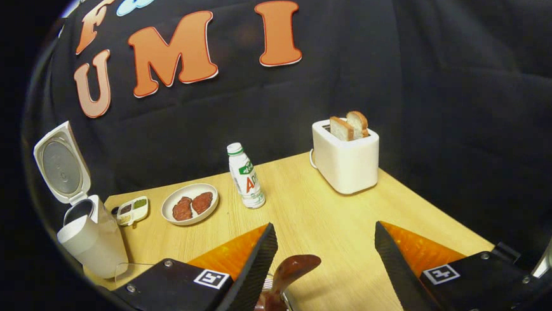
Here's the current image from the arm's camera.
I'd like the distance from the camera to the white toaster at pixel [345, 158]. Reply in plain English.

Somewhere near 17.2 inches.

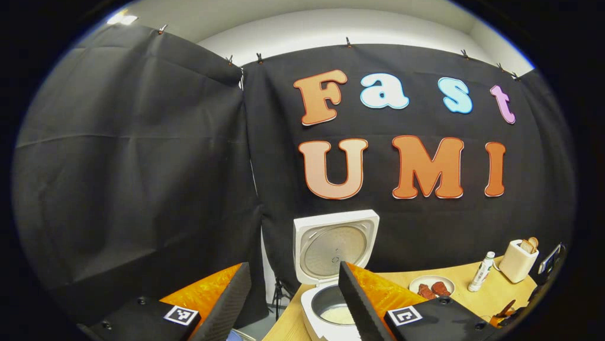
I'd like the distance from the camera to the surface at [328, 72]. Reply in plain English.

Somewhere near 35.8 inches.

